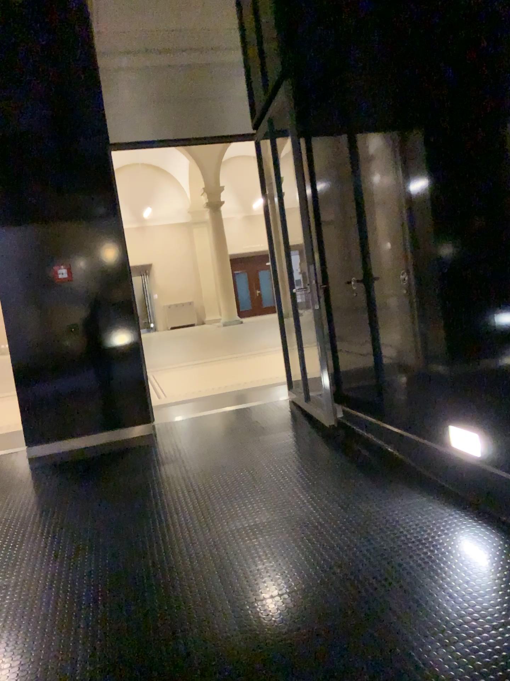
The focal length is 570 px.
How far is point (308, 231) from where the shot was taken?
161 inches

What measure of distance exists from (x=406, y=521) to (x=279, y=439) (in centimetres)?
162

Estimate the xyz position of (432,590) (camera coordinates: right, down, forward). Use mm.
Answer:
(711, 1020, 2244)

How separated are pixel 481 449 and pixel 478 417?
16cm

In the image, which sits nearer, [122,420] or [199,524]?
[199,524]

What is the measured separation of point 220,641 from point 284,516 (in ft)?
3.26

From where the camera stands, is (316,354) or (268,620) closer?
(268,620)

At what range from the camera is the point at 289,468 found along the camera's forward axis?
12.1ft

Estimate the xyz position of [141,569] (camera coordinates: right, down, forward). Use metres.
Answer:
(-0.53, 1.11, 2.67)

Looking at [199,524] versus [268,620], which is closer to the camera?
[268,620]

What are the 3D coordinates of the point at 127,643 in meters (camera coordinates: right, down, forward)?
(-0.48, 1.17, 2.13)

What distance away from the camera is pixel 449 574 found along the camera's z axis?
234 cm

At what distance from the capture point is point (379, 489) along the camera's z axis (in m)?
3.26

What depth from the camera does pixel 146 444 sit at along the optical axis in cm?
441

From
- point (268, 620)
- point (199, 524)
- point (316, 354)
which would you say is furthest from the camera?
point (316, 354)

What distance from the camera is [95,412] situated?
488 cm

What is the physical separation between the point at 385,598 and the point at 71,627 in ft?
4.15

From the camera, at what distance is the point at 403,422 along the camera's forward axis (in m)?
3.63

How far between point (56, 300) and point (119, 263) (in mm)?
603

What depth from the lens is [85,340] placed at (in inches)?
189

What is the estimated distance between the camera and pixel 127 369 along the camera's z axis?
490 cm

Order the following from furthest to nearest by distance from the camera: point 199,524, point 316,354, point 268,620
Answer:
point 316,354 → point 199,524 → point 268,620

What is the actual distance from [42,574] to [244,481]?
4.20ft
